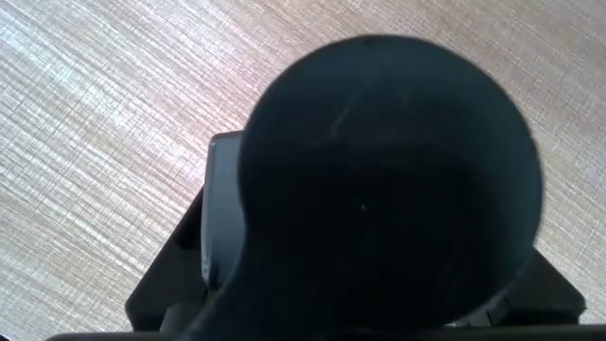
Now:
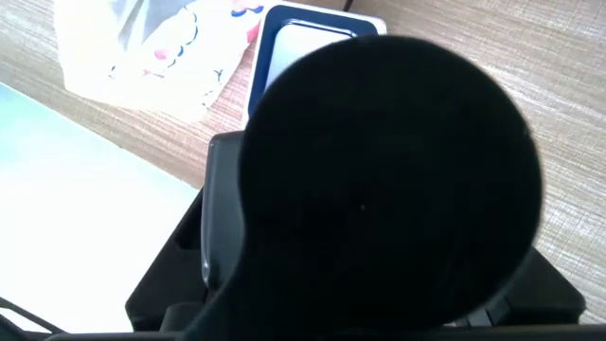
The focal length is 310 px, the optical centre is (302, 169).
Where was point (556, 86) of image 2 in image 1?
out of view
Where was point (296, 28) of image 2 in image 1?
out of view
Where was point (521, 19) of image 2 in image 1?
out of view
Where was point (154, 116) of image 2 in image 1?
out of view
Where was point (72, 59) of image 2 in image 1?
out of view
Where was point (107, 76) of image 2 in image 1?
out of view
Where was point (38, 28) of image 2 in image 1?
out of view
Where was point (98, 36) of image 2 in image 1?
out of view
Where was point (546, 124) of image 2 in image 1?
out of view
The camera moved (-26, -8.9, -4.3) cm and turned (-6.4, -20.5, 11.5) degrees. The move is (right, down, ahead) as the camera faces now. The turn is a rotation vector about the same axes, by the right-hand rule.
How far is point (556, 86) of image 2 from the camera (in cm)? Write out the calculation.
Match in image 1: out of view, so can't triangulate
Depth by eye ~ 24.1 cm
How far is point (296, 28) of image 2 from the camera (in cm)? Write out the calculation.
Match in image 1: out of view, so can't triangulate
Depth by eye ~ 22.6 cm
